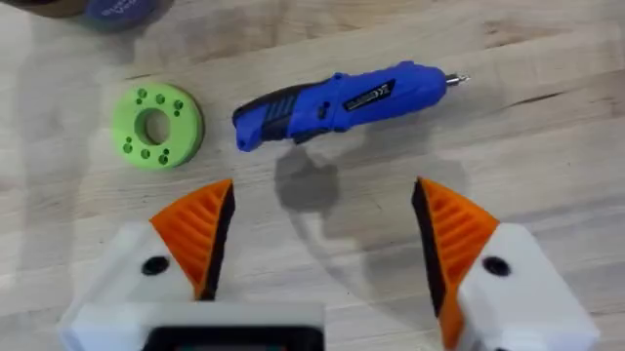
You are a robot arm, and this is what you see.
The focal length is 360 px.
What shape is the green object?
It is a round ring with a hole in the middle and smaller holes around it.
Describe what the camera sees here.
A blue and black electric screwdriver lies on a light wooden surface, with a round green part with holes to its left. Two gripper fingers with orange and black pads reach in from the bottom, and part of a dark round object shows at the top left.
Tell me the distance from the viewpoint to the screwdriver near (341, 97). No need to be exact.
Around 30 centimeters
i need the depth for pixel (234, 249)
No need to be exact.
Around 38 centimeters
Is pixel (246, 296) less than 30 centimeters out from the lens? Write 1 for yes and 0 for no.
0
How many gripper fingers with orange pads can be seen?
There are two gripper fingers with orange pads.
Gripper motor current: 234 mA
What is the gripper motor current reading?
234 mA
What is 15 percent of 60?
It is 9.
